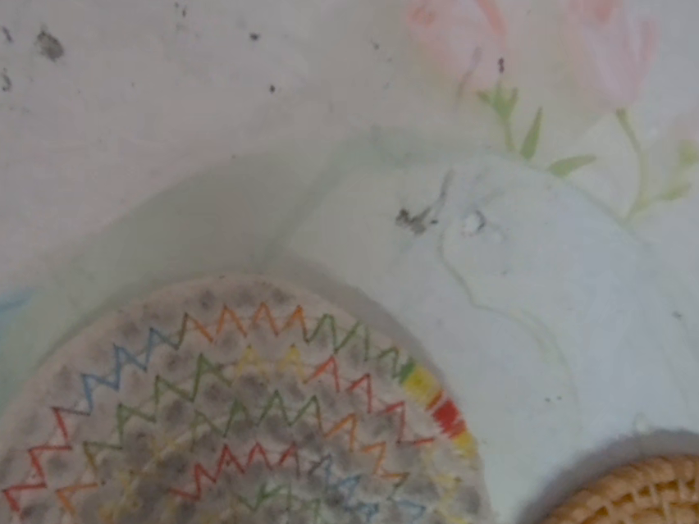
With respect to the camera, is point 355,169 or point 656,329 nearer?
point 355,169

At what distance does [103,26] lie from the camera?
0.106 m

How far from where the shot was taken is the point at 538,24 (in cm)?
13.7

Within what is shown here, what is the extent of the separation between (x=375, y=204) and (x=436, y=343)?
0.103 feet

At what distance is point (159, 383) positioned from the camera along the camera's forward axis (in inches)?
3.92

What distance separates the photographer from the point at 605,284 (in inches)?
5.47

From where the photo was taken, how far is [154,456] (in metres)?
0.098

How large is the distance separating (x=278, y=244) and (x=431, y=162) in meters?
0.039

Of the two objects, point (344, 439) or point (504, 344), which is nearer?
point (344, 439)

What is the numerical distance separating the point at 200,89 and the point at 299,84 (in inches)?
0.82

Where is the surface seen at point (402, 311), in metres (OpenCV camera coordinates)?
(0.011, 0.010, 0.122)

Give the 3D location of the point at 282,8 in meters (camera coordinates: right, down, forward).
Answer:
(-0.015, -0.049, 0.118)

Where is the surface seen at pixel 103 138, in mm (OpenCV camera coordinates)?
(-49, -23, 105)

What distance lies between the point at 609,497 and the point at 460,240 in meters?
0.063

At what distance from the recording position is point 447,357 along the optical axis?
4.93 inches

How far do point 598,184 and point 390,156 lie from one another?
52 mm

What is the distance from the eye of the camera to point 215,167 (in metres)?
0.111

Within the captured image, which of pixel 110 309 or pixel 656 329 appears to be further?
pixel 656 329

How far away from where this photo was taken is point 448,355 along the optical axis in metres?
0.125

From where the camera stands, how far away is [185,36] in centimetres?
11.1

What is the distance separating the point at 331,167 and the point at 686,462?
104 mm
